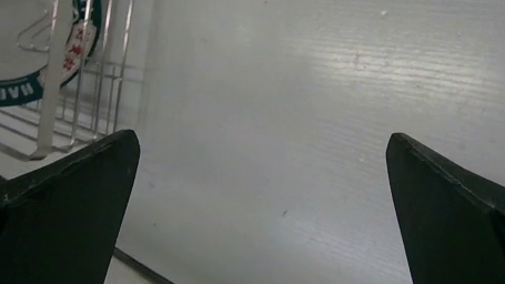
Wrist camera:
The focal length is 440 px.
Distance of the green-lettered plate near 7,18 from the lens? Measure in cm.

about 42.5 centimetres

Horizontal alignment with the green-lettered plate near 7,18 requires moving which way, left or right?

left

